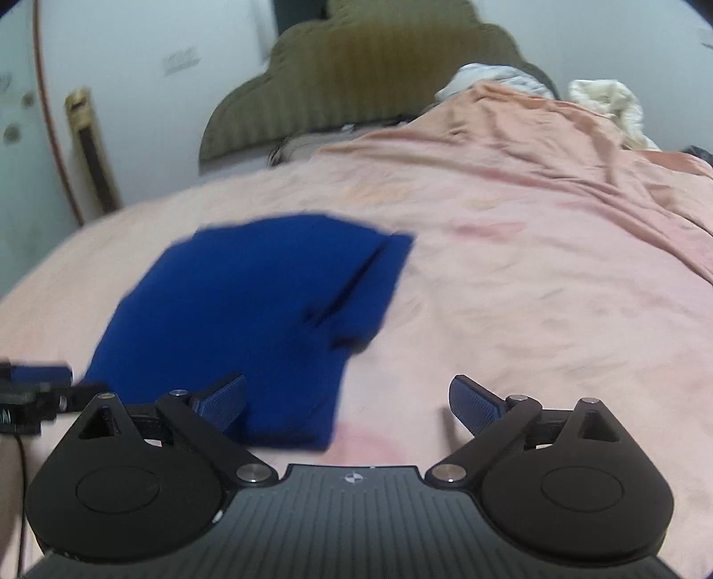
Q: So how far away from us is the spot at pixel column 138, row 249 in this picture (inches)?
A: Measured from the camera, the spot at pixel column 138, row 249 is 18 inches away.
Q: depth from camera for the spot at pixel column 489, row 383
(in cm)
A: The distance between the lens and the spot at pixel column 489, row 383 is 19 centimetres.
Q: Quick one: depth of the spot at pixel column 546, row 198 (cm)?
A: Measured from the camera, the spot at pixel column 546, row 198 is 36 centimetres away.
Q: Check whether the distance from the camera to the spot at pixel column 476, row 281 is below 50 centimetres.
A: Yes
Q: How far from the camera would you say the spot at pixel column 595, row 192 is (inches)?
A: Seen from the camera, the spot at pixel column 595, row 192 lies at a depth of 14 inches.
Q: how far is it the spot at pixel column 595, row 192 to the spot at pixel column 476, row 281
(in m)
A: Between the spot at pixel column 595, row 192 and the spot at pixel column 476, row 281, the distance is 0.27 metres.
